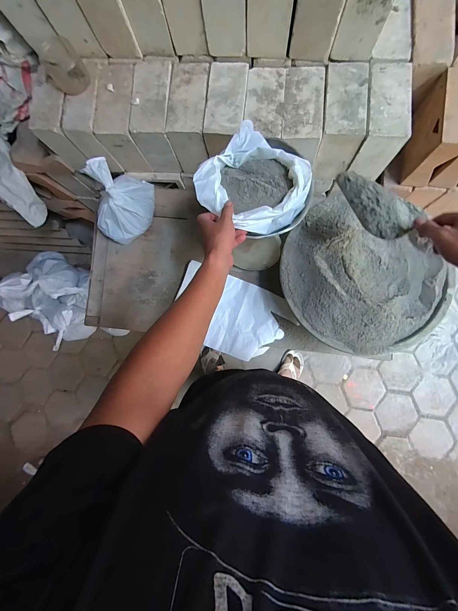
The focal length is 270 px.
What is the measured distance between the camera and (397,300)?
27.16 inches

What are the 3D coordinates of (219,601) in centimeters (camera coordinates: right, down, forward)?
(-0.6, 16.4, 15.0)

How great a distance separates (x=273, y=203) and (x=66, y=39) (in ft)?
2.354

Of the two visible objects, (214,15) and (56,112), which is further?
(56,112)

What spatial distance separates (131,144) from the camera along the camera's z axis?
2.629 feet

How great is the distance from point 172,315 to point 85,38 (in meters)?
0.854

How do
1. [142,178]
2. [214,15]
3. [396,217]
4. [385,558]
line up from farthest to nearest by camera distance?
[142,178] → [214,15] → [396,217] → [385,558]

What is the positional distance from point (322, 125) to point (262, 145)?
0.195 meters

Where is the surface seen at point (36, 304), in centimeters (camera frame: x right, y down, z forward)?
(-106.0, -0.7, 148.9)

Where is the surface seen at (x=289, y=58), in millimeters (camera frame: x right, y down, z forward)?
(160, -652, 716)

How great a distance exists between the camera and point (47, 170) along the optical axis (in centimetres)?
100.6

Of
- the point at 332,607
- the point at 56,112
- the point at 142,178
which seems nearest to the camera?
the point at 332,607

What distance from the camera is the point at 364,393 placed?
1429mm

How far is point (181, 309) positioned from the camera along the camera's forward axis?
40.5 centimetres

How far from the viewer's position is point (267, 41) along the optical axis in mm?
685

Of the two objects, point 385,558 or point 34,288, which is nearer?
point 385,558

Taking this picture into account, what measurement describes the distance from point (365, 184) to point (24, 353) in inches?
74.30

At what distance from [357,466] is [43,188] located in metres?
1.406

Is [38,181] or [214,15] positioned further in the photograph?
[38,181]

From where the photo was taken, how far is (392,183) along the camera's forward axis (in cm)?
87.2

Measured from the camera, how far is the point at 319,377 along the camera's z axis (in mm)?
1427

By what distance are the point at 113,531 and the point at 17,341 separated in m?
1.852

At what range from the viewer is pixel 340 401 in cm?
142.8
